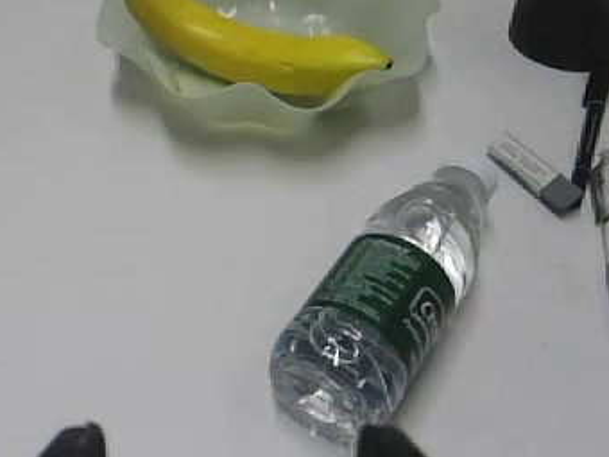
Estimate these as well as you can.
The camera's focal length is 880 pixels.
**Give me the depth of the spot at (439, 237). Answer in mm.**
427 millimeters

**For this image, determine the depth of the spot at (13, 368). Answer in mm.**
417 millimeters

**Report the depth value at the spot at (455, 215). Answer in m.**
0.442 meters

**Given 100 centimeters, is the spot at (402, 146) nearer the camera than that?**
Yep

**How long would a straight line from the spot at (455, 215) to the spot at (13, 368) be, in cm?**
22.9 centimeters

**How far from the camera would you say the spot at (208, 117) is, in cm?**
54.0 centimeters

